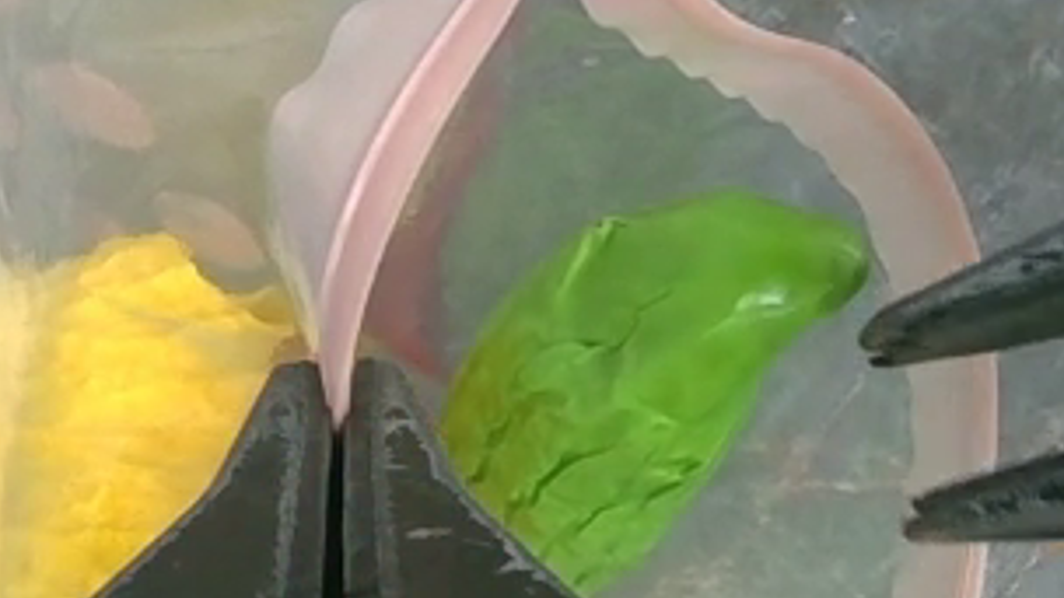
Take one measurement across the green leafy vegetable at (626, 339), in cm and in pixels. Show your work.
Actual span ≈ 3.6 cm
Edges: (536, 268), (739, 429)
Apparent span = √((739 - 536)² + (429 - 268)²) = 259 px
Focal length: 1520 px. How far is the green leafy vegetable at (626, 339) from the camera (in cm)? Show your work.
Depth = focal length × actual span / apparent span = 1520 × 3.6 / 259 = 21.1 cm
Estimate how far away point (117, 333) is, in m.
0.289
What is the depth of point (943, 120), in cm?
44.0
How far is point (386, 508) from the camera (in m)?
0.106
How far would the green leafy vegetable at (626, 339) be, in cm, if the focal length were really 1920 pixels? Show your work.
Depth = focal length × actual span / apparent span = 1920 × 3.6 / 259 = 26.7 cm
